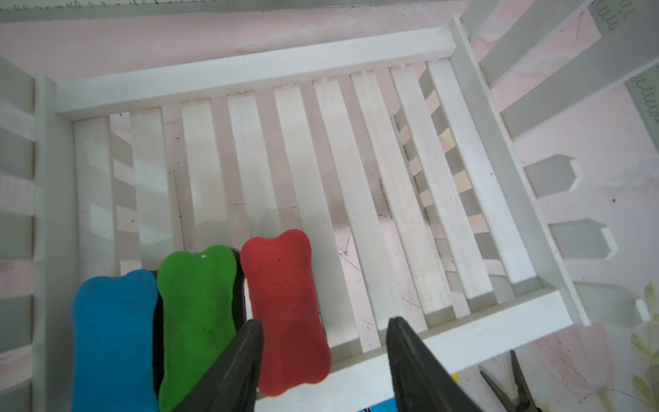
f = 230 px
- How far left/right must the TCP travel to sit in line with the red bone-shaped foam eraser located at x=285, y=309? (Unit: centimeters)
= left by 2.0
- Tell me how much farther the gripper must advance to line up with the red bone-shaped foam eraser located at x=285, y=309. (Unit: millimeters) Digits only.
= 18
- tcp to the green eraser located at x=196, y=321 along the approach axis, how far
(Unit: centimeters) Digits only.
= 1.2
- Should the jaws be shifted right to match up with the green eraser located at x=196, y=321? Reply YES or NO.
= NO
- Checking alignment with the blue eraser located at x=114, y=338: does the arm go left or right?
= left
